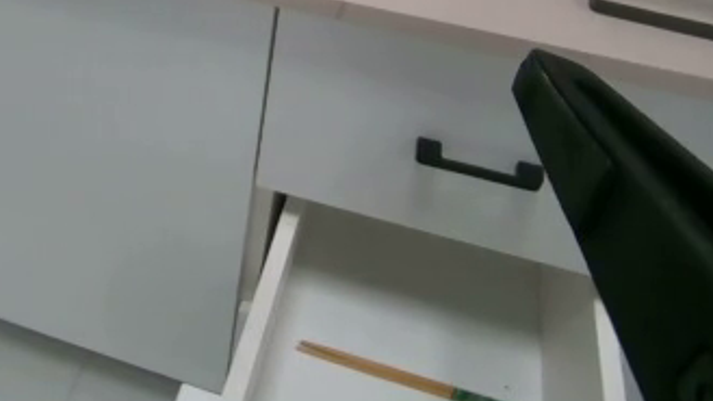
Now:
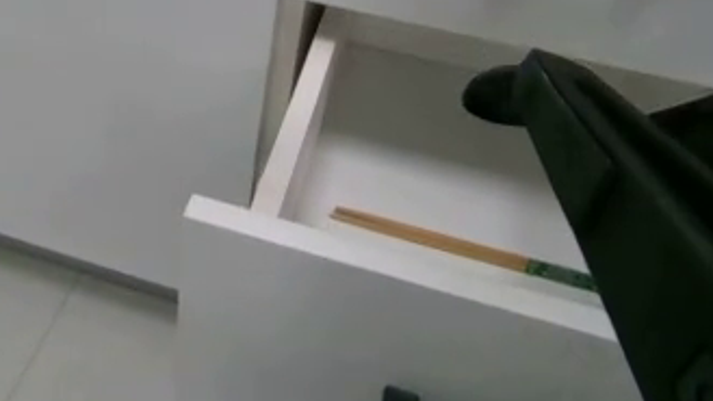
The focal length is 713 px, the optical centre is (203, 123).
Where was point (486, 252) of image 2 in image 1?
[419, 381]
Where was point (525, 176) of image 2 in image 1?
[456, 306]
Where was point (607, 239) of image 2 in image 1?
on the gripper
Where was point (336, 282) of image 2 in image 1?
out of view
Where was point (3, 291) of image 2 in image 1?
[22, 371]
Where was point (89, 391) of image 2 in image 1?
out of view
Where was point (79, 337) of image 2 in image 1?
out of view
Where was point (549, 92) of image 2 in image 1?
on the gripper
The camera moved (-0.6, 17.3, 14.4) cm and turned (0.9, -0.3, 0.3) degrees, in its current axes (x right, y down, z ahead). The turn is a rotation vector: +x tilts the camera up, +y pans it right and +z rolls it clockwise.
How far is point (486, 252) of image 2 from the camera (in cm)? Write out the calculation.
Same point in image 1: (419, 381)
Lens distortion: small
With the camera's turn undone = (419, 381) rotated by (-0.9, 0.3, -0.3) degrees = (426, 393)
Parallax in y = 393 - 252 = 141 px
Pixels from centre = 393 - 123 = 270 px
Depth = (focal length * move down - pixels from centre * move ahead) / parallax = (713 * 17.3 - 270 * 14.4) / 141 = (12334.9 - 3888) / 141 = 8446.9 / 141 = 59.9 cm
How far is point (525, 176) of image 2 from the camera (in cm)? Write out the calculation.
Same point in image 1: (456, 306)
Lens distortion: small
With the camera's turn undone = (456, 306) rotated by (-0.9, 0.3, -0.3) degrees = (462, 317)
Parallax in y = 317 - 176 = 141 px
Pixels from centre = 317 - 123 = 194 px
Depth = (focal length * move down - pixels from centre * move ahead) / parallax = (713 * 17.3 - 194 * 14.4) / 141 = (12334.9 - 2793.6) / 141 = 9541.3 / 141 = 67.7 cm
